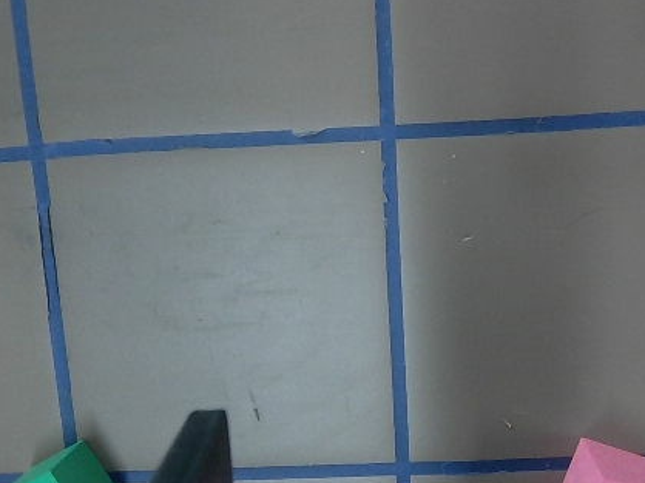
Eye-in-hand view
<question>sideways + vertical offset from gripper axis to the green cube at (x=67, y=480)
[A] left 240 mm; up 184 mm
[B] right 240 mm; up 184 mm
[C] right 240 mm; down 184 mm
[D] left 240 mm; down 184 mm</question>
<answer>D</answer>
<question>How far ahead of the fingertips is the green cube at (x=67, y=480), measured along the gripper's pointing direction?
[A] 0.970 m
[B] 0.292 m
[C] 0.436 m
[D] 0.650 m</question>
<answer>B</answer>
